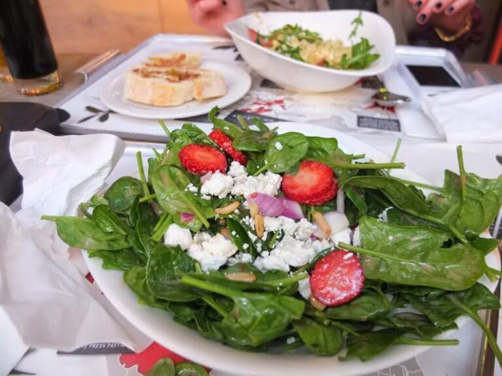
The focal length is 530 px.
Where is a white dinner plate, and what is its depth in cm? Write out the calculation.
Pixel: (185, 109)
Endpoints: (106, 105), (250, 85)
Apparent size = √((250 - 106)² + (105 - 85)²) = 145 px
Actual size ≈ 18.2 cm
Distance from the camera = focal length · actual size / apparent size = 530 · 18.2 / 145 = 66.5 cm
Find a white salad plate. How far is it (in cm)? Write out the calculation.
Pixel: (259, 360)
Endpoints: (142, 331), (495, 252)
Apparent size = √((495 - 142)² + (331 - 252)²) = 362 px
Actual size ≈ 25.4 cm
Distance from the camera = focal length · actual size / apparent size = 530 · 25.4 / 362 = 37.2 cm
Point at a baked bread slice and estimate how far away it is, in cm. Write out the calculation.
Pixel: (159, 86)
Endpoints: (124, 86), (194, 86)
Apparent size = 194 - 124 = 70 px
Actual size ≈ 8.7 cm
Distance from the camera = focal length · actual size / apparent size = 530 · 8.7 / 70 = 65.9 cm
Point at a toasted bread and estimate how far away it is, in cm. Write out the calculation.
Pixel: (172, 81)
Endpoints: (125, 83), (224, 79)
Apparent size = √((224 - 125)² + (83 - 79)²) = 99 px
Actual size ≈ 12.5 cm
Distance from the camera = focal length · actual size / apparent size = 530 · 12.5 / 99 = 66.9 cm
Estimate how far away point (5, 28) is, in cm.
65.7
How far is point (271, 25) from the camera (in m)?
0.783
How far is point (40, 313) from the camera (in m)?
0.413
